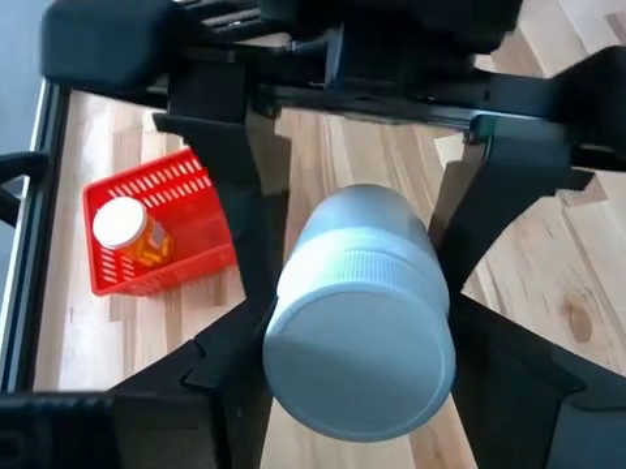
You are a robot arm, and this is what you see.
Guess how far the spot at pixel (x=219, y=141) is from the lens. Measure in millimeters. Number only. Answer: 120
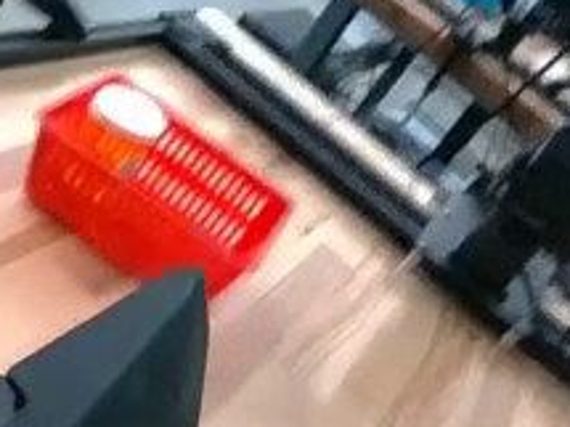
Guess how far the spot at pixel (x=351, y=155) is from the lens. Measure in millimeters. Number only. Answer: 832
